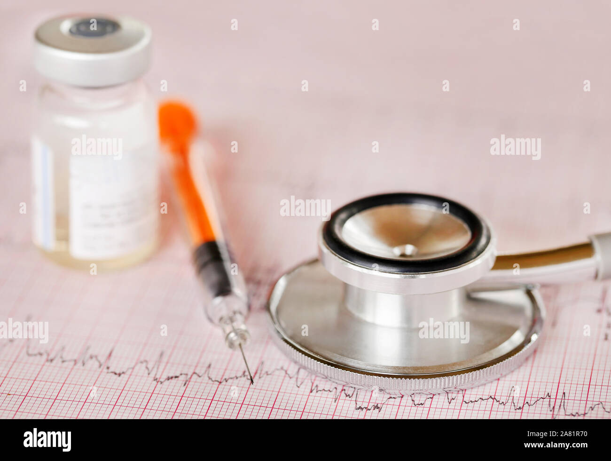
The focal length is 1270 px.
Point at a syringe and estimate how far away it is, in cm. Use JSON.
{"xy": [205, 226], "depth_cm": 23.8}
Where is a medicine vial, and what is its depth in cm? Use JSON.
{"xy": [95, 143], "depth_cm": 22.8}
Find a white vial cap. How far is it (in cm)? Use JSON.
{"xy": [91, 49], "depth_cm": 21.8}
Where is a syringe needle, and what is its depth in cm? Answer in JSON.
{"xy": [246, 365], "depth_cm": 20.8}
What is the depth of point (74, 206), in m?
0.229
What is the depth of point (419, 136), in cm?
29.1
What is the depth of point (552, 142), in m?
0.288
